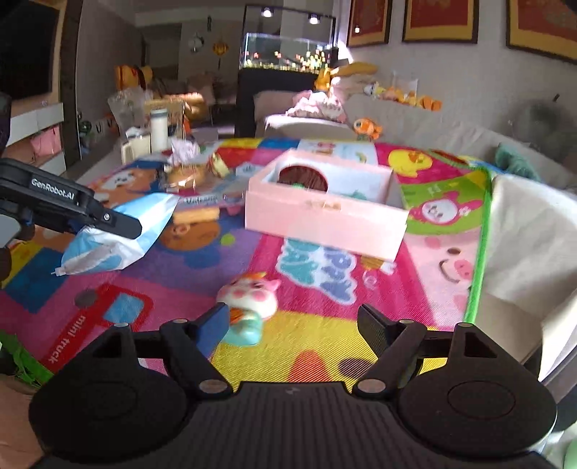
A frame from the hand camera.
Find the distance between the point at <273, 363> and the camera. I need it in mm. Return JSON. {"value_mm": 192}
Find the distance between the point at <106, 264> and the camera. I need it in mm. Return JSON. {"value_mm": 182}
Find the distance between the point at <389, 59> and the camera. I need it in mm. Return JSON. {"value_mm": 1654}
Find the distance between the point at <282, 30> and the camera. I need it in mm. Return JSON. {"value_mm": 2993}
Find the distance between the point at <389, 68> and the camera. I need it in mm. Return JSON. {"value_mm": 1677}
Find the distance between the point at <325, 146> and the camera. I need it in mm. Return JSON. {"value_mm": 655}
